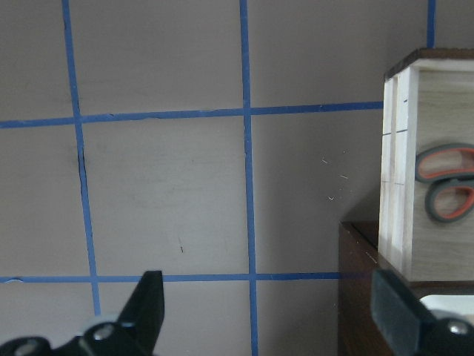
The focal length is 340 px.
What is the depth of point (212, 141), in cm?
48.2
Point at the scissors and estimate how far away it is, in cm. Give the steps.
Position in the image: (445, 166)
Opposite edges: (444, 144), (444, 222)
Apparent size = 222 − 144 = 78 px
Real size ≈ 8.0 cm
Distance = focal length × real size / apparent size = 340 × 8.0 / 78 = 34.9 cm
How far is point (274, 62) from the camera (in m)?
0.467
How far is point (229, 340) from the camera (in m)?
0.506
